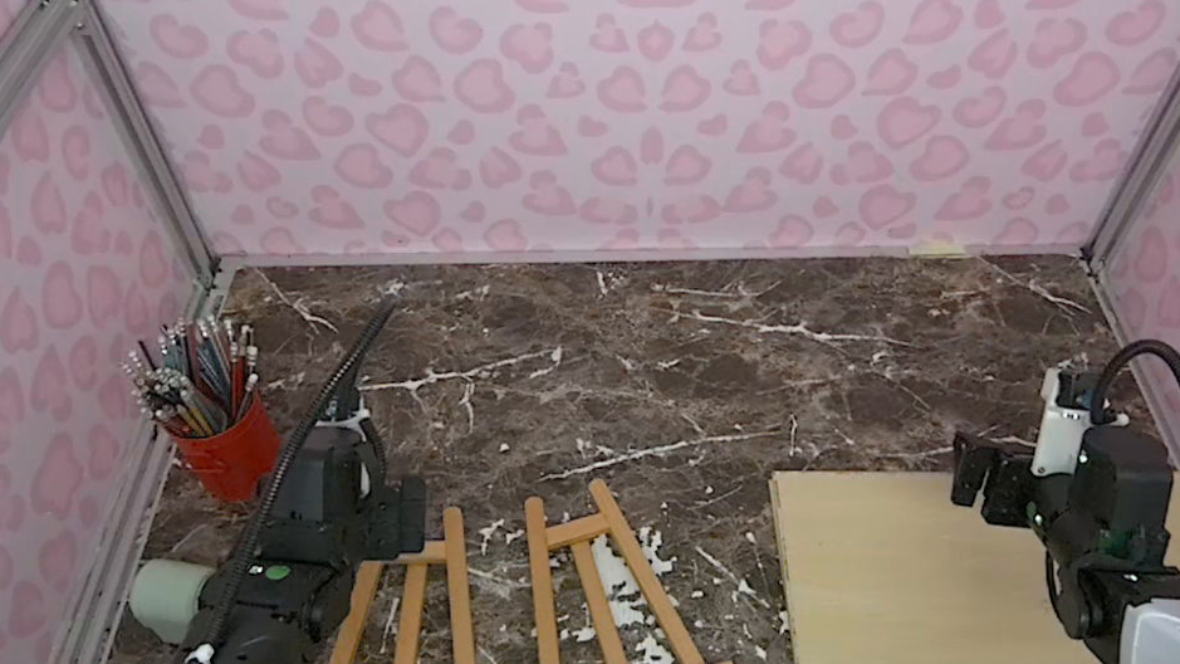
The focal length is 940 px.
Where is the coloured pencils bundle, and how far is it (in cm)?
(199, 376), 97.1 cm
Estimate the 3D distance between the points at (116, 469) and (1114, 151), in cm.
125.2
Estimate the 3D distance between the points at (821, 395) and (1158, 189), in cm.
49.7
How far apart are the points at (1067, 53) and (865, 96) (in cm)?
22.1
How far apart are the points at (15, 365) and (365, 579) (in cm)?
39.4
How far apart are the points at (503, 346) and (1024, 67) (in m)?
0.685
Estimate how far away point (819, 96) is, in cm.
109.3
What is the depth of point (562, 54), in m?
1.052
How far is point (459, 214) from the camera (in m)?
1.223
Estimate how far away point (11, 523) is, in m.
0.896
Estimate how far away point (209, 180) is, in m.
1.179
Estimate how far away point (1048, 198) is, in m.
1.217
